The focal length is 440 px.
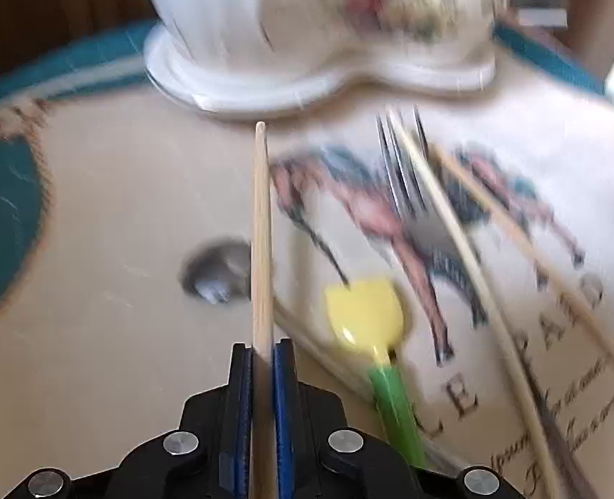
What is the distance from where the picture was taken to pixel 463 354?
5.73 inches

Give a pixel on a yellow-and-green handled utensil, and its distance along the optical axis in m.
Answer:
(368, 321), 0.139 m

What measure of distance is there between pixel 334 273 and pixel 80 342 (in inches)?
3.66

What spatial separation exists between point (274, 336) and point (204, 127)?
105 millimetres

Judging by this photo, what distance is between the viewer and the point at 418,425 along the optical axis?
0.131m

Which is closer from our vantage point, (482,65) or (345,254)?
(345,254)

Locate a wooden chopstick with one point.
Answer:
(261, 236)

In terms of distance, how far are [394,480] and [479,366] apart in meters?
0.089

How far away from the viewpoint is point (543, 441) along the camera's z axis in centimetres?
12.8

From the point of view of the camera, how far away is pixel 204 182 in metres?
0.176

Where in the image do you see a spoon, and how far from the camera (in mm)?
(219,271), 154 mm

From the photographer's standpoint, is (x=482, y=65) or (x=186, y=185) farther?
(x=482, y=65)

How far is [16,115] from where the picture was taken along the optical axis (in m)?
0.181

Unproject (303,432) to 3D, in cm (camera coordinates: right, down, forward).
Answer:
(0.0, 3.6, 8.2)

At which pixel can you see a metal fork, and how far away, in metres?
(407,193), 0.183 metres

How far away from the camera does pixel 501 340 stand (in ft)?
0.484

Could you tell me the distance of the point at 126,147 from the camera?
0.180 meters

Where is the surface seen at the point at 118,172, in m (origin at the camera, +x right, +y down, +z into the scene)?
(-0.080, -0.033, 0.173)

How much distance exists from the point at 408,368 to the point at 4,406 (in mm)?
138

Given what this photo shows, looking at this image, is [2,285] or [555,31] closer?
[2,285]

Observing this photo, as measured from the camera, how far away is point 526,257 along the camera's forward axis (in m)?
0.171

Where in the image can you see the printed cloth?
[94, 364]
